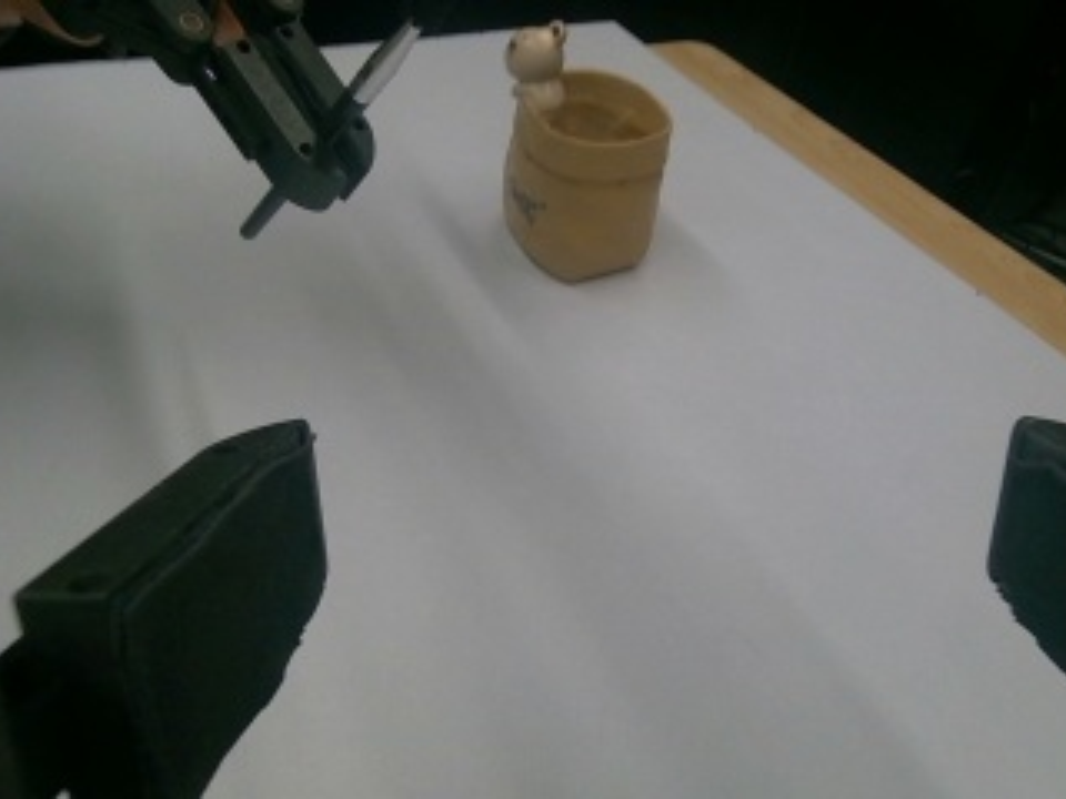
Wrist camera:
Relative to the camera, the holder located at 587,178 sits at a depth of 0.324 m.
The holder located at 587,178 is approximately 0.077 m in width.
